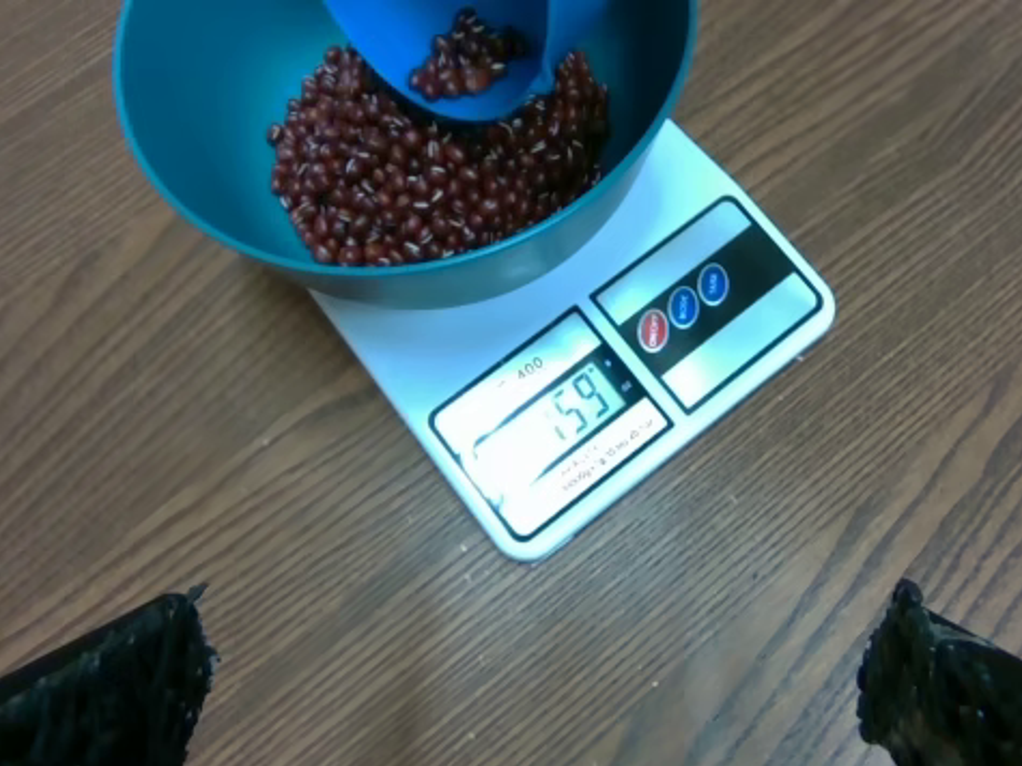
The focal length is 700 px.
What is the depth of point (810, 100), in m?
0.299
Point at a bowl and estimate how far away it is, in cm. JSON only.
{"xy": [214, 63], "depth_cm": 23.2}
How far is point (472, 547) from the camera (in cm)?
24.9
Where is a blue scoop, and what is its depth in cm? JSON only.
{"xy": [396, 44], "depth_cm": 24.5}
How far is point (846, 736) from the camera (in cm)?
22.4
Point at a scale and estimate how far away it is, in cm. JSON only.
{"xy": [554, 384], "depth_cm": 24.8}
